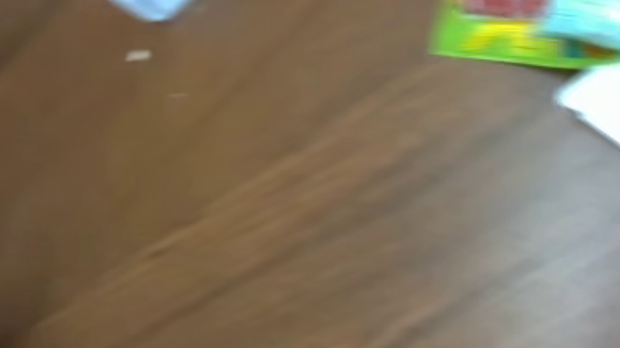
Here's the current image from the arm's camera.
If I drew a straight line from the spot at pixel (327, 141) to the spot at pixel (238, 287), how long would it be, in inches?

The distance is about 5.9 in.

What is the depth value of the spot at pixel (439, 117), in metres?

About 0.384 m from the camera.

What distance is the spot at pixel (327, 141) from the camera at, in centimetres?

Maybe 43.8 cm.

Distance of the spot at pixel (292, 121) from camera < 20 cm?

no

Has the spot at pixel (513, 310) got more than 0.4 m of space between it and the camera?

no

